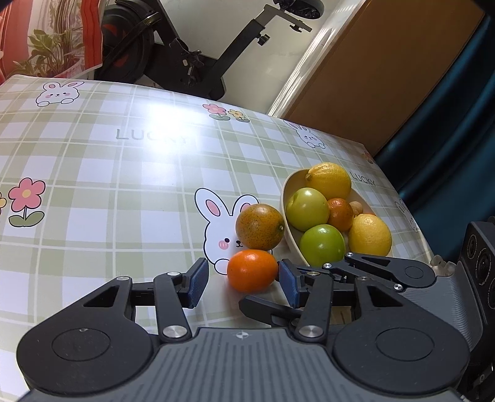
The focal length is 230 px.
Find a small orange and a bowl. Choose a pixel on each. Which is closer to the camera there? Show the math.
Small orange: at (251, 270), depth ≈ 15.1 cm
Bowl: at (296, 180), depth ≈ 27.1 cm
Comparison: 15.1 < 27.1
Answer: small orange
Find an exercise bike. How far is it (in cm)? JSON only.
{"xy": [131, 52], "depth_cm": 76.1}
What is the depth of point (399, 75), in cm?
44.0
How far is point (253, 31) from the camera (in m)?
0.681
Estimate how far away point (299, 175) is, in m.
0.275
